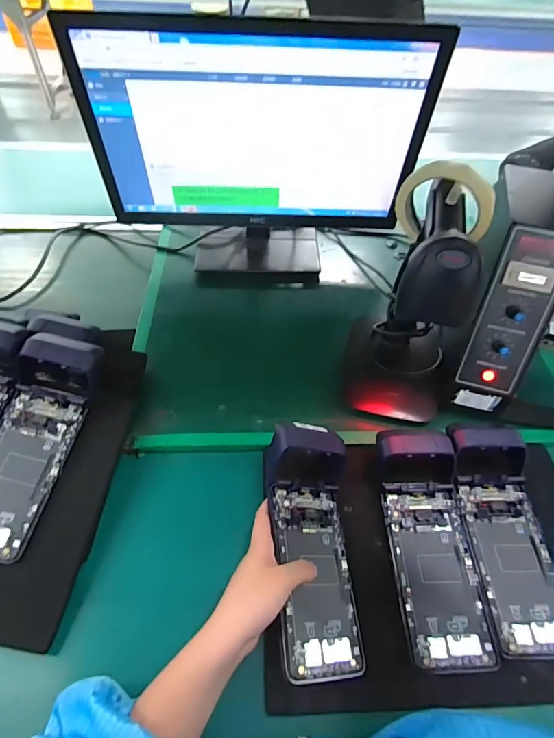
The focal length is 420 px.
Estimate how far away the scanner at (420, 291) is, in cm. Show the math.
Edges: (459, 184), (375, 417)
Real span ≈ 27.9 cm
Span in pixels = sqrt((459 - 375)^2 + (417 - 184)^2) = 248 px
Distance = focal length * real span / span in pixels = 420 * 27.9 / 248 = 47.2 cm
